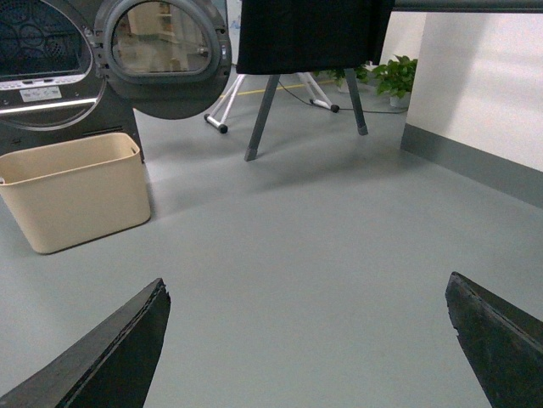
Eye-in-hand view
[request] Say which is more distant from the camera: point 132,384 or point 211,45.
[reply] point 211,45
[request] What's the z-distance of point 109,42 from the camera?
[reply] 95.0 centimeters
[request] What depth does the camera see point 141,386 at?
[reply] 8.3 centimeters
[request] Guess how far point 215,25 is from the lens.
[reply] 98.7 centimeters
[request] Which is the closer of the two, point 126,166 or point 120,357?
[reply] point 120,357
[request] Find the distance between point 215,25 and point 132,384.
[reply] 108.4 centimeters
